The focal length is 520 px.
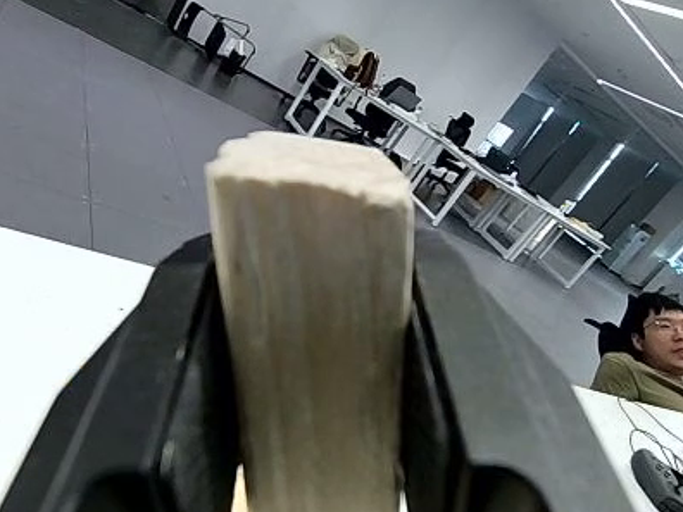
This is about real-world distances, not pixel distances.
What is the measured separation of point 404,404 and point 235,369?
2.4 cm

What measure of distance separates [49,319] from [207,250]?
0.363 metres

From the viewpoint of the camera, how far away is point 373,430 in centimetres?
7.4

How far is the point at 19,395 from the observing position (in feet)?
1.065

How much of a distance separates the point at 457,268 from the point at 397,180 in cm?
1.8

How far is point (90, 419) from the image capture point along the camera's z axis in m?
0.059

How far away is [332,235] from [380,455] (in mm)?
34

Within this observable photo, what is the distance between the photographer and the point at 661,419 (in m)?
1.086

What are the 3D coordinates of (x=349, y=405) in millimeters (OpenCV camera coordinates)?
(1, 20, 72)

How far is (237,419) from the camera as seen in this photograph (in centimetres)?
7.8

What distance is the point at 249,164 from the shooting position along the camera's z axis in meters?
0.064

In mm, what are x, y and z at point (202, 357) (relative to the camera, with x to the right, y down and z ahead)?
(-17, 12, 66)

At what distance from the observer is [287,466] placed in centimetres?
7.7

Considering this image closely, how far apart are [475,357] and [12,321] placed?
38.7cm

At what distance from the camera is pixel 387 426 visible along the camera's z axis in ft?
0.242

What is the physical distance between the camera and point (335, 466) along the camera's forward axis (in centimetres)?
7.7

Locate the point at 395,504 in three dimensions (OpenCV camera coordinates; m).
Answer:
(0.008, 0.037, 0.080)
